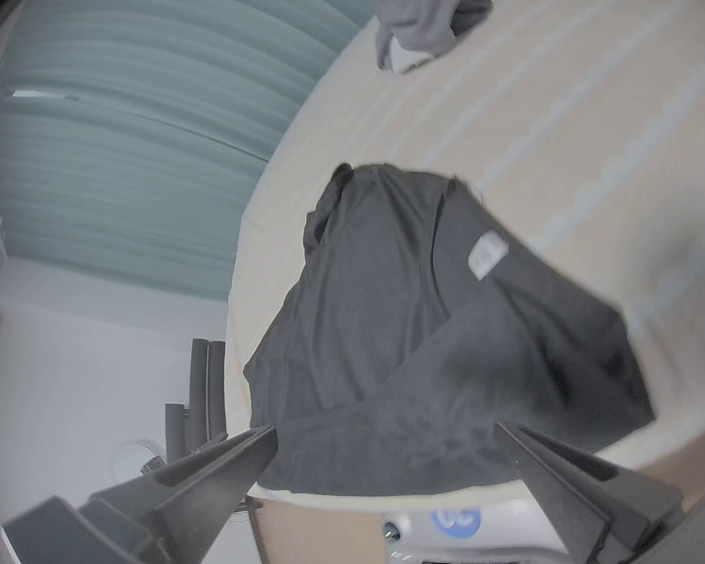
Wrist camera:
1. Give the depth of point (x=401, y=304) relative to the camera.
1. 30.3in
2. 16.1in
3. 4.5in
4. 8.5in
4
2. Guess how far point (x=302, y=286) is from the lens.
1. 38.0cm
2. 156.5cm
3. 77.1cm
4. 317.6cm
1
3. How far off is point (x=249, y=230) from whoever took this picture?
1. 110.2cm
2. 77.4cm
1
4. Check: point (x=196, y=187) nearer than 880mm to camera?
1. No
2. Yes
1
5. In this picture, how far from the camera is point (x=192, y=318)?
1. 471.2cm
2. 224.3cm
2
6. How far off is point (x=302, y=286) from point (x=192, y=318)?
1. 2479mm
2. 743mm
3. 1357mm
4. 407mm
1
